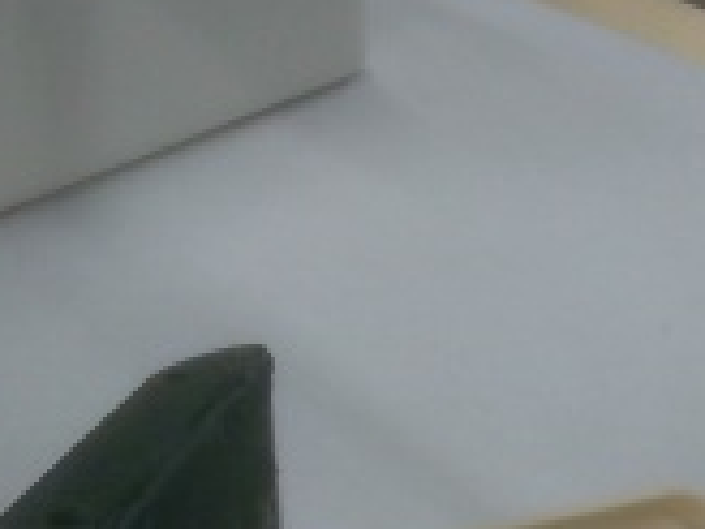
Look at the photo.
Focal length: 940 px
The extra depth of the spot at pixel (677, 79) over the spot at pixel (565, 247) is 3.7 in.
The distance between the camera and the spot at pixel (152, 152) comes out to 15.7 in.
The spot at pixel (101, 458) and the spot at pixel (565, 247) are 10.6 in apart.
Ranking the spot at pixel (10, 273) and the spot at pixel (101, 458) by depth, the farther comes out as the spot at pixel (10, 273).
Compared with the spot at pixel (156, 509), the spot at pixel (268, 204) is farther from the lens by 11.6 in.
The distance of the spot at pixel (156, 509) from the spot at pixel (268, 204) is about 11.8 in.
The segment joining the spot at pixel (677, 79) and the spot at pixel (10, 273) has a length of 11.4 in.
